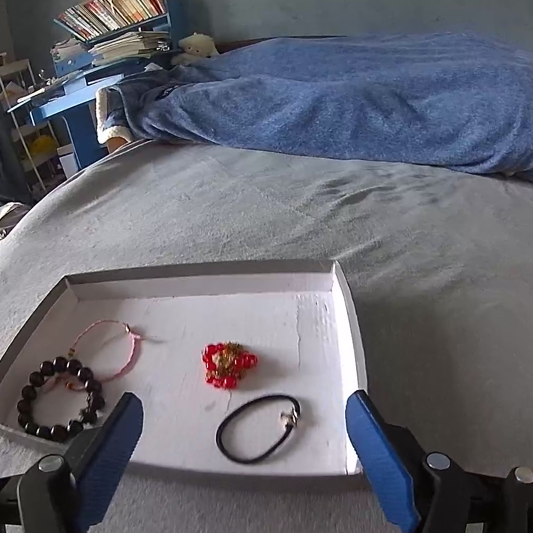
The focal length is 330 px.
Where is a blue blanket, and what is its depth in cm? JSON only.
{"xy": [461, 102], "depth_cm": 51.0}
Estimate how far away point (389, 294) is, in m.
0.294
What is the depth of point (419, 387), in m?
0.214
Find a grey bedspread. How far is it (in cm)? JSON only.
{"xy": [516, 332], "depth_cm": 23.0}
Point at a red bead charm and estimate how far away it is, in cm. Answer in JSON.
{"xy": [225, 360], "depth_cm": 23.9}
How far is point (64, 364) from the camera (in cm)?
25.5
